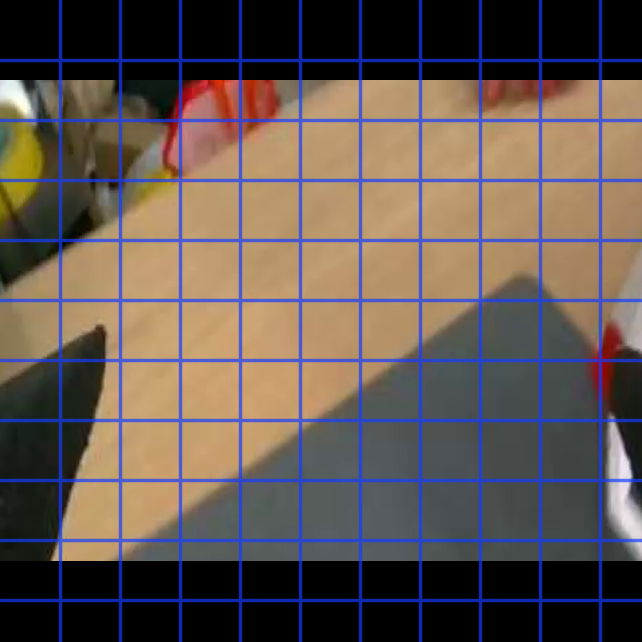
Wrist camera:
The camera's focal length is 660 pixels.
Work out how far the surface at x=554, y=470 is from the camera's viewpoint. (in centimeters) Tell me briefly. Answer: 42.6 cm.
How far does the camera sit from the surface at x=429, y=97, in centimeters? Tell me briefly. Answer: About 62.7 cm.
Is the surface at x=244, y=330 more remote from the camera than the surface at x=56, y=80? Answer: Nope
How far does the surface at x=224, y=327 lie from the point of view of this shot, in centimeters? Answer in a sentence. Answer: I'd say 52.5 cm.
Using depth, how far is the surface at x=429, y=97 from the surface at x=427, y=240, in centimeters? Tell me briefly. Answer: Somewhere around 14.1 cm.
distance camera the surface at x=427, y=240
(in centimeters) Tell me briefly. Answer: 53.8 cm, roughly.
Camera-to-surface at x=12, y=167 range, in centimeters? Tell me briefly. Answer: About 79.0 cm.
